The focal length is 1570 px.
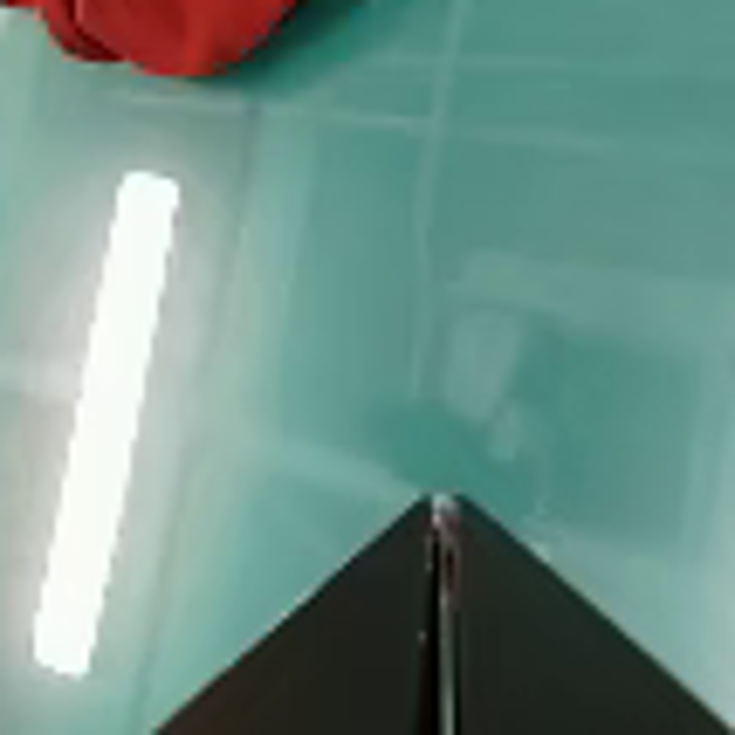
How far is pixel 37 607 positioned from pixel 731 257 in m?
0.397

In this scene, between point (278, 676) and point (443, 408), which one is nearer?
point (278, 676)

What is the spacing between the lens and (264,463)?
68.9 centimetres

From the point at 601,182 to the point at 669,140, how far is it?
3.1cm

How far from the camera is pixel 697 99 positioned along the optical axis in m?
0.569

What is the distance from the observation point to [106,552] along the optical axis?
2.455 feet

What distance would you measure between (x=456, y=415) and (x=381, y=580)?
0.482m

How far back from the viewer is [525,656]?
13.0 cm

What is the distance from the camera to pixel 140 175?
759 millimetres

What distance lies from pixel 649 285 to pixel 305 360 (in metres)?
0.168

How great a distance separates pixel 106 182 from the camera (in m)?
0.775

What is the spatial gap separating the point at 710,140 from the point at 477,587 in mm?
442

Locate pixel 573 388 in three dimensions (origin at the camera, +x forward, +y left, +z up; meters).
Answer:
(0.592, -0.077, -0.008)

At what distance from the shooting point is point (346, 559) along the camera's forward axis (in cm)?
65.3

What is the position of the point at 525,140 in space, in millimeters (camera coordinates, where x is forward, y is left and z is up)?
(616, -62, 89)

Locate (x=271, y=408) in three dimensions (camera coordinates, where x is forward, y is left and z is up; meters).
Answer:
(0.690, 0.042, -0.018)

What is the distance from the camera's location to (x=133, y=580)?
734 millimetres

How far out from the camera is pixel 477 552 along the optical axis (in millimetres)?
157

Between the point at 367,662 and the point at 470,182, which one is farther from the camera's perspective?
the point at 470,182

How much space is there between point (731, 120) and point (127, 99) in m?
0.329

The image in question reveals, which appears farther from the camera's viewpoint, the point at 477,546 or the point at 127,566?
the point at 127,566
